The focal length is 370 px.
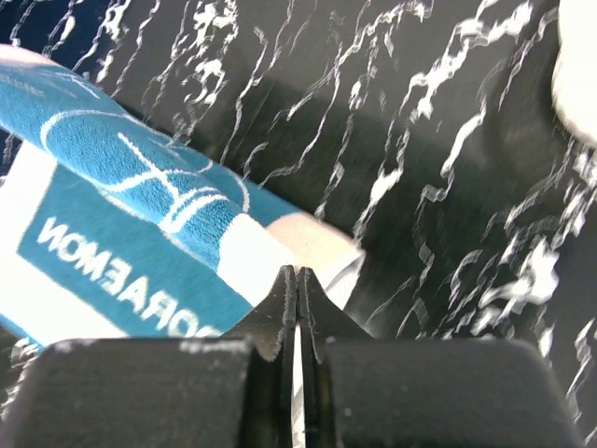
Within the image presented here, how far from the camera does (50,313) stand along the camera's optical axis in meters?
0.335

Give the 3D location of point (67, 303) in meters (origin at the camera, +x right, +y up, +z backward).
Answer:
(-0.215, -0.069, -0.331)

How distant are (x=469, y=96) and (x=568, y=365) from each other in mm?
203

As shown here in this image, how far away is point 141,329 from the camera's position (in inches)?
12.10

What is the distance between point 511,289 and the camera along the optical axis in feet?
0.843

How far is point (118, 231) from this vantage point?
325 millimetres

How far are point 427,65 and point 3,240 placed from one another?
43.0 centimetres

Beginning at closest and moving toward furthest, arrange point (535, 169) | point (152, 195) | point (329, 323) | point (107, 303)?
point (329, 323), point (152, 195), point (535, 169), point (107, 303)

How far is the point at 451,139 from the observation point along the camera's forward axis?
0.277 m

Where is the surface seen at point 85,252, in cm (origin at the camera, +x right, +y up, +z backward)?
(-19.9, -2.2, -33.2)

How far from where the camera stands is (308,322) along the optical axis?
8.9 cm

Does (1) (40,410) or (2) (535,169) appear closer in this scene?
(1) (40,410)

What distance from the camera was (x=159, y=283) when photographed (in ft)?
1.016

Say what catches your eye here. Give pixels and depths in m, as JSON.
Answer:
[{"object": "towel", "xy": [121, 187], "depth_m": 0.177}]

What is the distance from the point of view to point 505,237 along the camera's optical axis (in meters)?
0.261

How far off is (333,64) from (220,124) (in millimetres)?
110

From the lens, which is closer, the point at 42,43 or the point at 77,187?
the point at 77,187

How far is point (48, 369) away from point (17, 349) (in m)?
0.425
